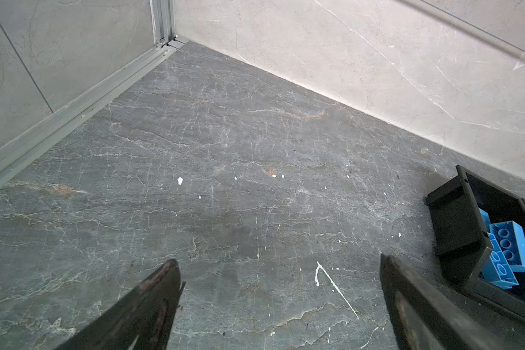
Input: Of the black container at (454, 229) and the studded blue lego at (507, 231), which do my fingertips lie closer to?
A) the black container
B) the studded blue lego
Output: A
